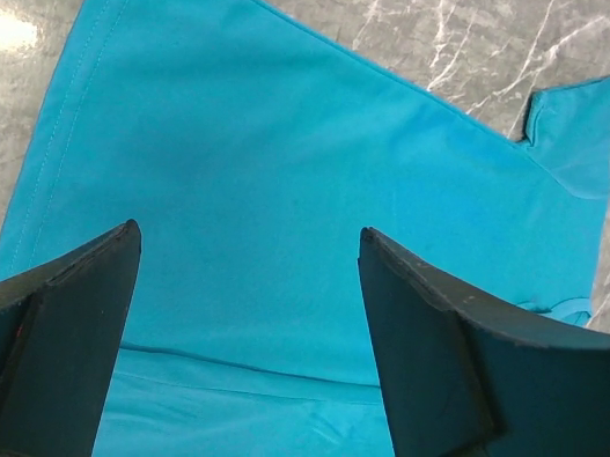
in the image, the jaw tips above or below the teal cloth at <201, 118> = below
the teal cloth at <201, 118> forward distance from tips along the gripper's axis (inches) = 4.7
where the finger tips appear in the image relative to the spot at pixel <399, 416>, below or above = above
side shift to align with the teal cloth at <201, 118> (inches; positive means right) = -1.3
